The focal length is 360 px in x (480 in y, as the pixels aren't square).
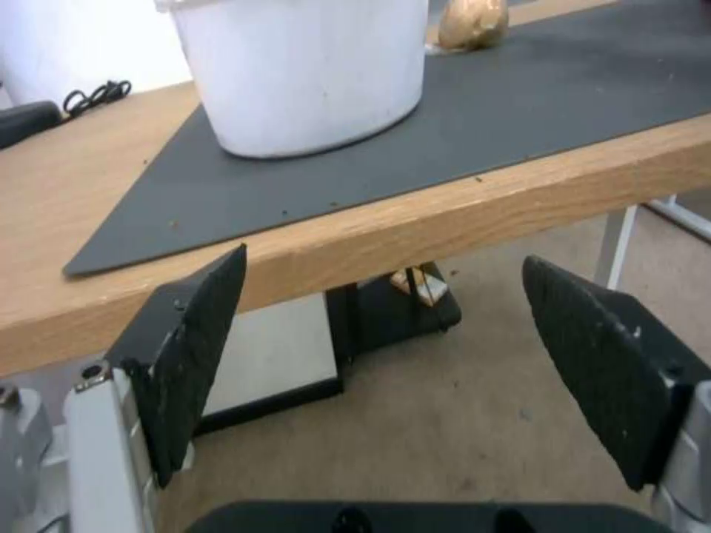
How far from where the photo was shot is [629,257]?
4.459 ft

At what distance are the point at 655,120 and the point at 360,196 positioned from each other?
0.616 feet

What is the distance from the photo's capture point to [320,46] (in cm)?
22.9

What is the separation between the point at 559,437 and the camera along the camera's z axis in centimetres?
92.7

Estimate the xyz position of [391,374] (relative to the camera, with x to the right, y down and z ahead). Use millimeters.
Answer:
(118, 258, 1152)

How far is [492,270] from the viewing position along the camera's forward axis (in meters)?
1.449

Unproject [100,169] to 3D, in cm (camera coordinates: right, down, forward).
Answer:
(-24.8, -7.2, 34.8)

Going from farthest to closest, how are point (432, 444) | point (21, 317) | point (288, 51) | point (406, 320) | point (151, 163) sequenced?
1. point (406, 320)
2. point (432, 444)
3. point (151, 163)
4. point (288, 51)
5. point (21, 317)

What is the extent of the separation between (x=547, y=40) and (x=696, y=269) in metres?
1.306

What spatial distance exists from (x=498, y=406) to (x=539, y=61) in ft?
2.699

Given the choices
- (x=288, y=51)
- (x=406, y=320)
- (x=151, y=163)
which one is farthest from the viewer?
(x=406, y=320)

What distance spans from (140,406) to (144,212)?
0.662 ft

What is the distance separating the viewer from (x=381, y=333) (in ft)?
3.993

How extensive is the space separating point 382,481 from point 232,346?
50.9 centimetres

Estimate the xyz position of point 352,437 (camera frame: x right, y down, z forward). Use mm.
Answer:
(-7, 362, 1020)

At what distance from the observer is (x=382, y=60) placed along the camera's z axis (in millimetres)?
251

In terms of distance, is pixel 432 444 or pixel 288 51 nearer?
pixel 288 51

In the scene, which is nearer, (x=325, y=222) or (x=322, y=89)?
(x=325, y=222)

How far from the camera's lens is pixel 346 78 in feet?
0.802

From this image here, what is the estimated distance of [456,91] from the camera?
13.09 inches

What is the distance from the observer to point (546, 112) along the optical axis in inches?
10.17

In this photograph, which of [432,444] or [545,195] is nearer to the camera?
[545,195]

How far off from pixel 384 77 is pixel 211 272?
0.194m
